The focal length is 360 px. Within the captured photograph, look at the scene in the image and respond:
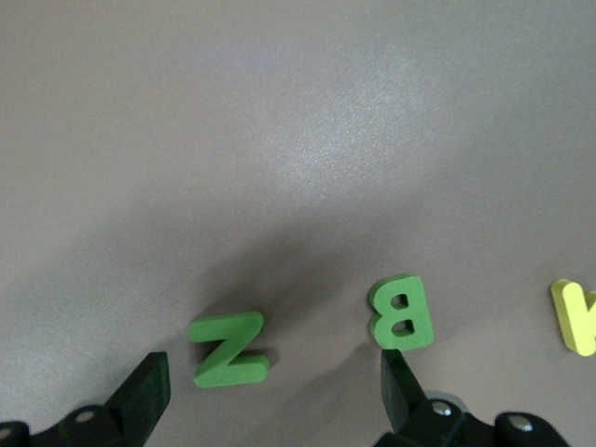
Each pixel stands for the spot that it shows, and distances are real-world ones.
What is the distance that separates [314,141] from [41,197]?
0.121 m

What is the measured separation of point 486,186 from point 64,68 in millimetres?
189

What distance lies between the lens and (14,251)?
15.6 cm

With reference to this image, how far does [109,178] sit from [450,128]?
149 millimetres

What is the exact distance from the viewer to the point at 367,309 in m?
0.160

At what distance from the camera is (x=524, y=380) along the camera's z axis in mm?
163

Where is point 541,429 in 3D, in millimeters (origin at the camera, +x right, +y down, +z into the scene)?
(63, 53, 92)

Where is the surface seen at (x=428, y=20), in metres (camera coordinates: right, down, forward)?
(0.056, -0.087, 0.153)

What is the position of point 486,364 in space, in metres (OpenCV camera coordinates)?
(0.086, 0.064, 0.162)

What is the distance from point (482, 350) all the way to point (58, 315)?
0.625 ft

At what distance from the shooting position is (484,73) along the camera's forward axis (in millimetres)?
155

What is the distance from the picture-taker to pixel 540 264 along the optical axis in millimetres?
160

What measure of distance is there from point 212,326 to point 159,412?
0.121ft

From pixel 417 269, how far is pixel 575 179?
0.080m

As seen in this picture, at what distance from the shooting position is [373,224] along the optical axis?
158 mm

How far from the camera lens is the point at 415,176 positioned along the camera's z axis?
15.7 cm

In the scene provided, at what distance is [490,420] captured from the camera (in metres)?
0.164

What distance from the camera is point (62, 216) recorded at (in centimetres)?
15.6
